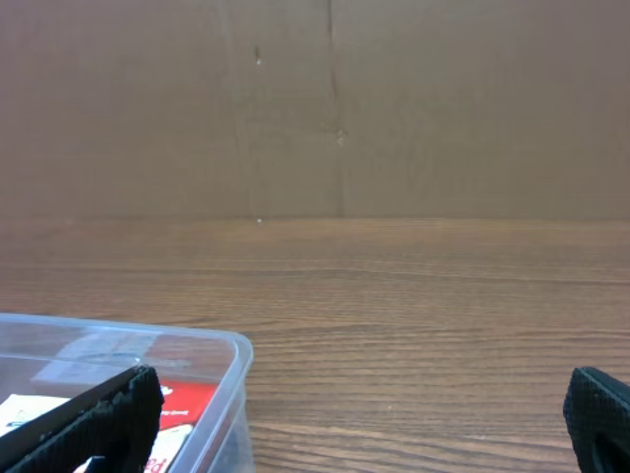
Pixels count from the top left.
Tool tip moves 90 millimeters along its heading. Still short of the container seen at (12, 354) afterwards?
Yes
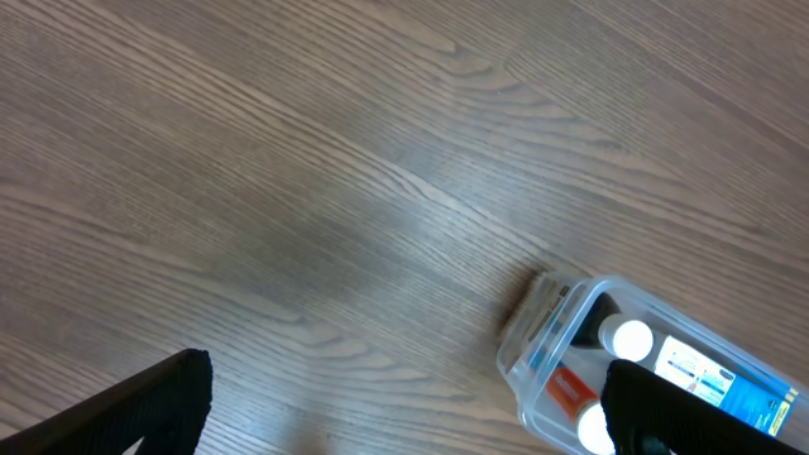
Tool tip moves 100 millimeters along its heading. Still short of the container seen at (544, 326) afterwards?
Yes
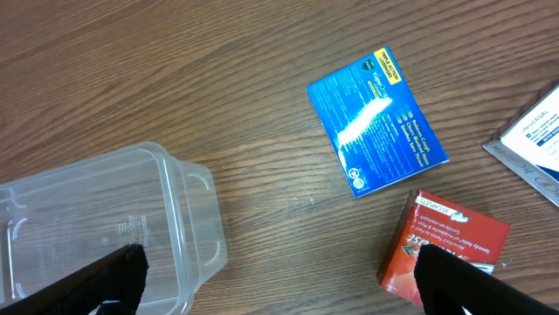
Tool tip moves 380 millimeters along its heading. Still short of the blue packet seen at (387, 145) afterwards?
No
